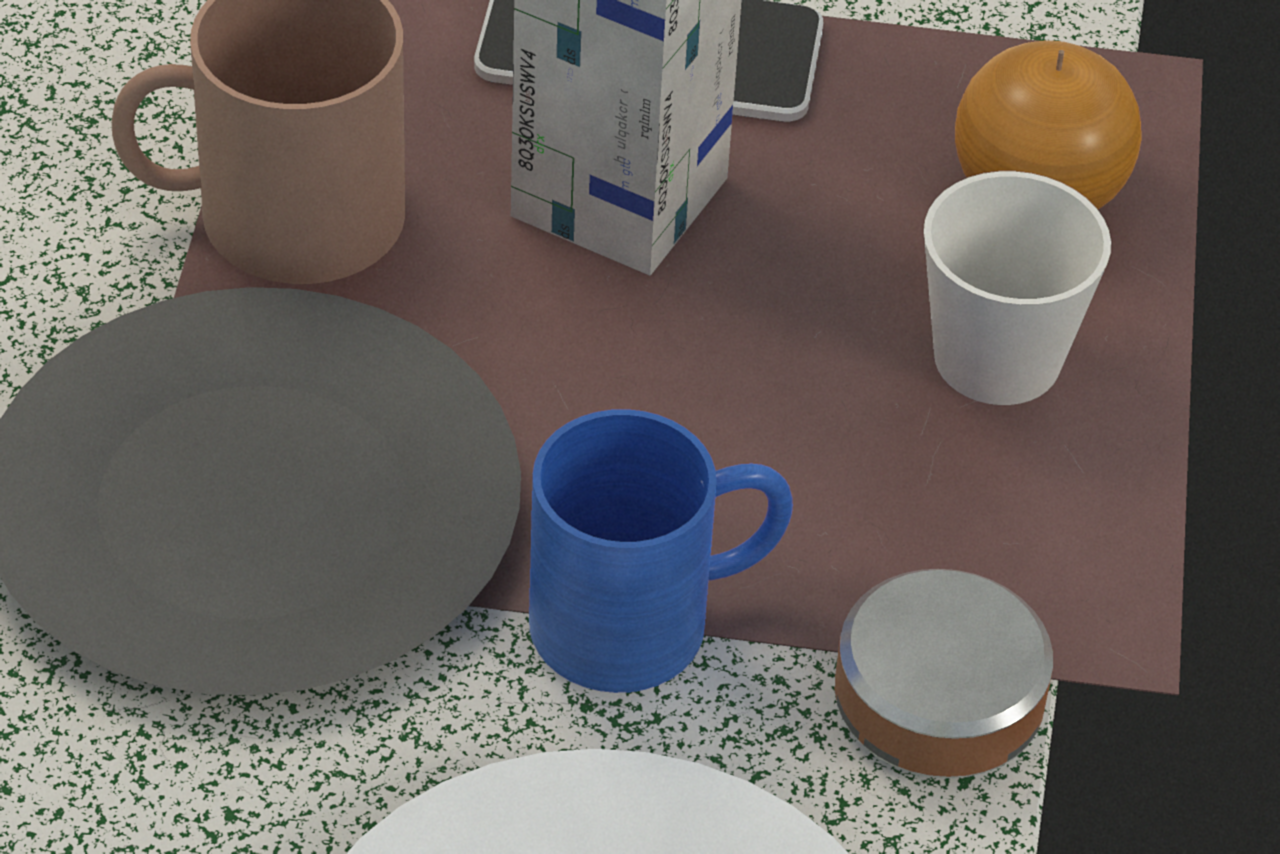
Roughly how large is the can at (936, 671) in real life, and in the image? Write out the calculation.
Actual size ≈ 8.4 cm
Edge pixels: (838, 652), (1047, 694)
Apparent size = √((1047 − 838)² + (694 − 652)²) = 213 px
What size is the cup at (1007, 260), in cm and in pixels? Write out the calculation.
Actual size ≈ 9.9 cm
Edge pixels: (952, 387), (1044, 177)
Apparent size = √((1044 − 952)² + (387 − 177)²) = 229 px
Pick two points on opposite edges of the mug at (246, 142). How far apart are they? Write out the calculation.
Actual size ≈ 12.6 cm
Edge pixels: (114, 142), (403, 142)
Apparent size = 403 − 114 = 289 px
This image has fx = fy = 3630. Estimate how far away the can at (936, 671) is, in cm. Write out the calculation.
Distance = focal length × actual size ÷ apparent size = 3630 × 8.4 ÷ 213 = 143.2 cm
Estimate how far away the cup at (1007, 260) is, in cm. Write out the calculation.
Distance = focal length × actual size ÷ apparent size = 3630 × 9.9 ÷ 229 = 156.9 cm
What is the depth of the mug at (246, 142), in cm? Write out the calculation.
Distance = focal length × actual size ÷ apparent size = 3630 × 12.6 ÷ 289 = 158.3 cm
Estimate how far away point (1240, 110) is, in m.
3.077
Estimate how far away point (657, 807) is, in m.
1.406
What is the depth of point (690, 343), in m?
1.590
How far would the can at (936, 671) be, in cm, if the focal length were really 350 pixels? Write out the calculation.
Distance = focal length × actual size ÷ apparent size = 350 × 8.4 ÷ 213 = 13.8 cm
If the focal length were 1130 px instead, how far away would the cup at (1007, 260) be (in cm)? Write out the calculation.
Distance = focal length × actual size ÷ apparent size = 1130 × 9.9 ÷ 229 = 48.9 cm
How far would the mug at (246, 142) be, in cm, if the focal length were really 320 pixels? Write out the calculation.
Distance = focal length × actual size ÷ apparent size = 320 × 12.6 ÷ 289 = 14.0 cm
